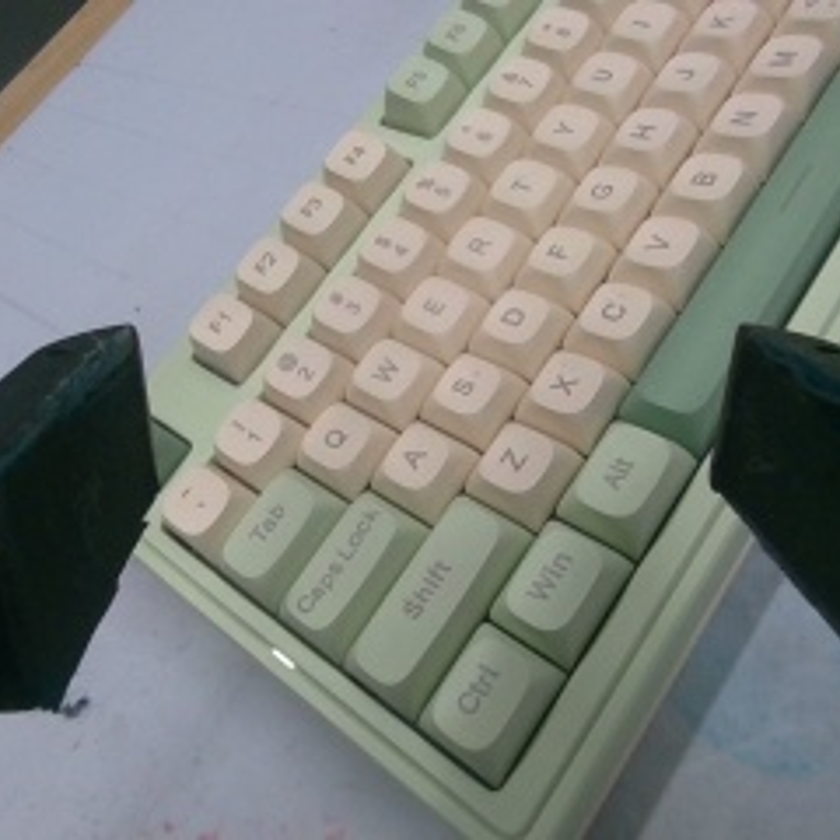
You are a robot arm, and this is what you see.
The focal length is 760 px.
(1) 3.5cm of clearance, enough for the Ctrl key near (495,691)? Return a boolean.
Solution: true
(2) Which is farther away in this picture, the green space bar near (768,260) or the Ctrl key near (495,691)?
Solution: the green space bar
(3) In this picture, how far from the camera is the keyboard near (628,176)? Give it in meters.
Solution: 0.171m
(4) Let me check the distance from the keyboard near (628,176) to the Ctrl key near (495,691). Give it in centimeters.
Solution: 11.5cm
